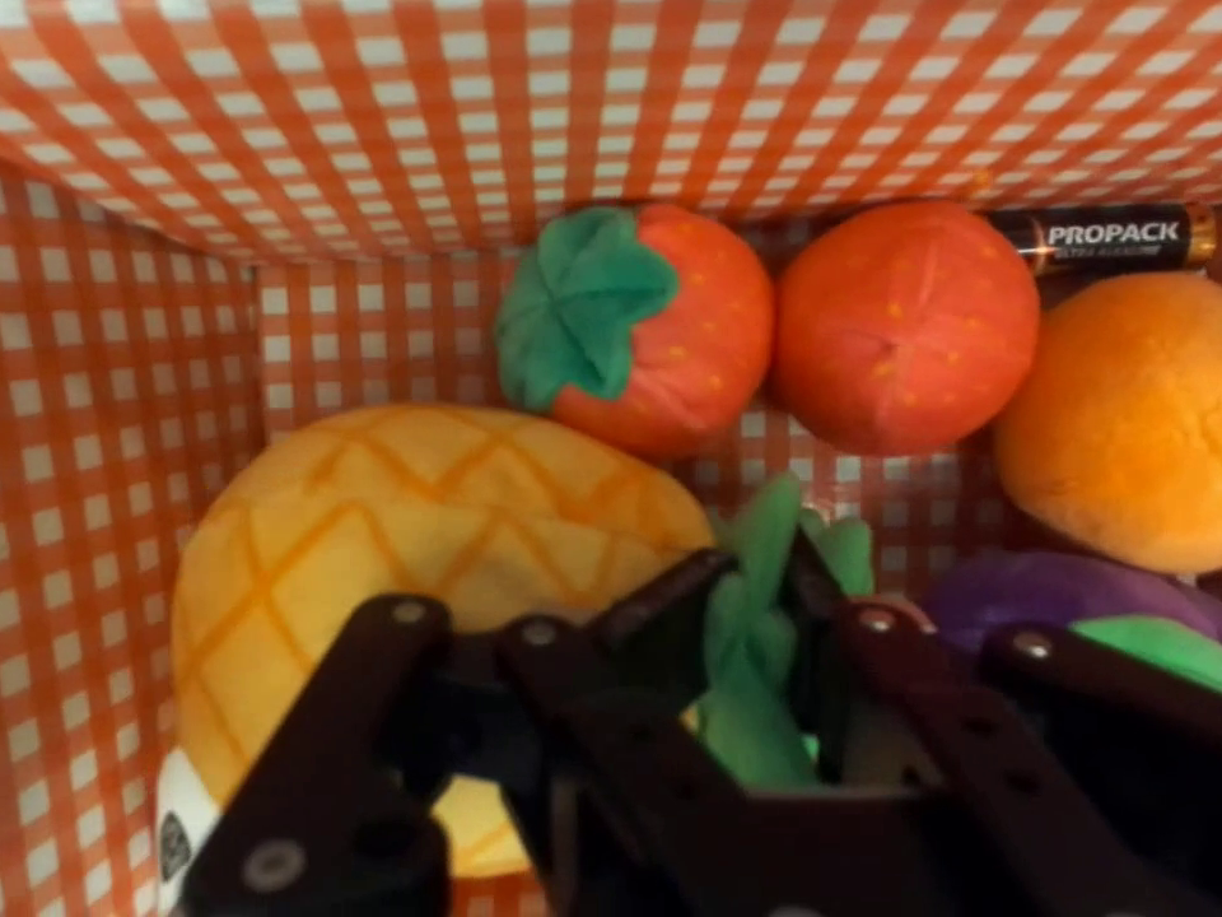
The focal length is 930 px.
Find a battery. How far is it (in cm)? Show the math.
Pixel: (1115, 237)
Endpoints: (1096, 205), (1099, 276)
Apparent size = √((1099 − 1096)² + (276 − 205)²) = 71 px
Physical size ≈ 1.5 cm
Depth = focal length × physical size ÷ apparent size = 930 × 1.5 ÷ 71 = 19.6 cm
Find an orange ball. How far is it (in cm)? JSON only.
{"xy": [1165, 428], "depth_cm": 18.1}
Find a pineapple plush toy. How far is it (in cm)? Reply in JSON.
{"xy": [428, 521], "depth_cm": 14.2}
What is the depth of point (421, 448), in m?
0.152
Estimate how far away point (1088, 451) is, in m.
0.190
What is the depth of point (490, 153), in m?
0.153
